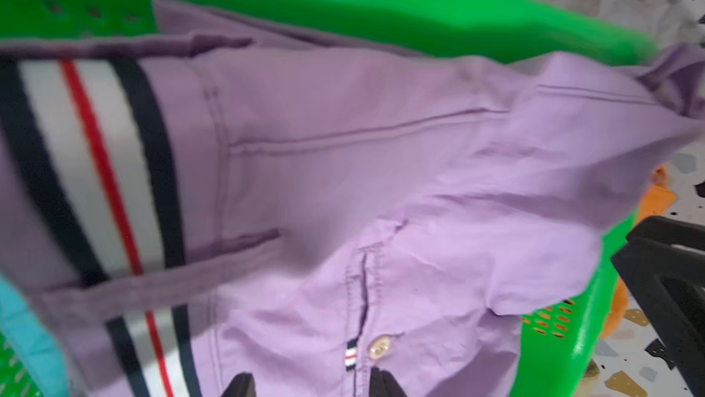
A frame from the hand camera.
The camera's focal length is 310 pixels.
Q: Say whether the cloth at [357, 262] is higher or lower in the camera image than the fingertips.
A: Higher.
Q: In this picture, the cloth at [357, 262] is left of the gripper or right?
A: Right.
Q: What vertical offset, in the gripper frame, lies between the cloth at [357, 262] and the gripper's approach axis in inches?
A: 0.3 inches up.
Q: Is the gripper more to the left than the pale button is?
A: Yes.
